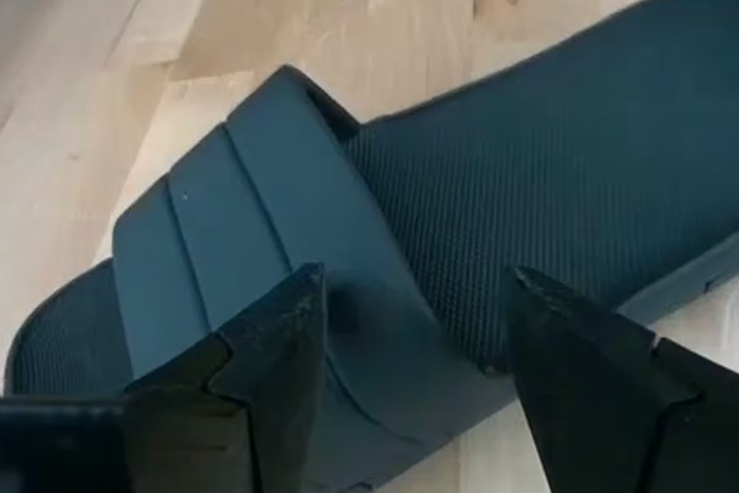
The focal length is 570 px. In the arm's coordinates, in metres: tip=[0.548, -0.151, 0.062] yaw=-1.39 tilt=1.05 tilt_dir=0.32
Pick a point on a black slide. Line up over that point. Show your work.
Black slide: pixel (629, 163)
Spot straight below the gripper: (405, 295)
Error right in the image ~ 0.055 m
Error up in the image ~ 0.037 m
Image right, in the arm's axes = (cos(yaw), sin(yaw)) = (cos(-1.39), sin(-1.39)) = (0.180, -0.984)
Image up, in the arm's axes = (-sin(yaw), cos(yaw)) = (0.984, 0.180)
Move = error right * image right + error up * image up = 0.055 * (0.180, -0.984) + 0.037 * (0.984, 0.180) = (0.046, -0.047) m
New position = tip + move = (0.548, -0.151) + (0.046, -0.047) = (0.594, -0.198) m
Distance to move = sqrt(0.046**2 + (-0.047)**2) = 0.066 m
Lined up before moving (within 0.02 m)? 0.066 >= 0.02, so no
